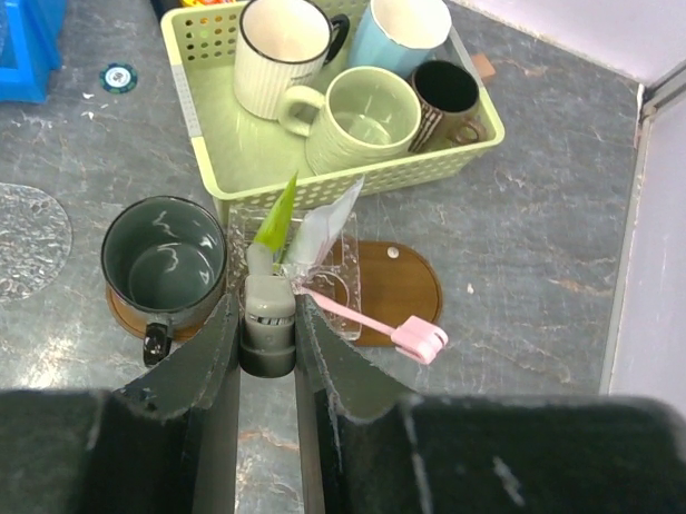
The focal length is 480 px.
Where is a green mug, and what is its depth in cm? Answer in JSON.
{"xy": [350, 147], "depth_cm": 43.7}
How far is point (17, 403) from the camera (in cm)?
3.3
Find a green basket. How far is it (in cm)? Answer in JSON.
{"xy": [251, 155], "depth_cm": 50.8}
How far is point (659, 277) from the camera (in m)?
0.52
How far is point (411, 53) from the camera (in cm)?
45.2
